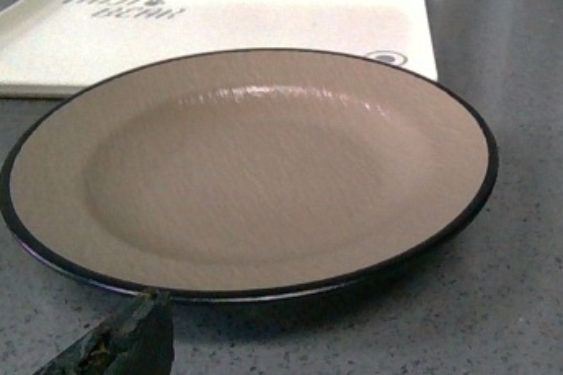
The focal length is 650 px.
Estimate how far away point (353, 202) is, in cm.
30.7
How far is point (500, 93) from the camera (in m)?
0.48
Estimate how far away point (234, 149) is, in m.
0.35
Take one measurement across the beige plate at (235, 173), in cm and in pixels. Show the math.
Physical size ≈ 21.0 cm
Edges: (0, 183), (495, 167)
Size in the image = √((495 − 0)² + (183 − 167)²) = 495 px
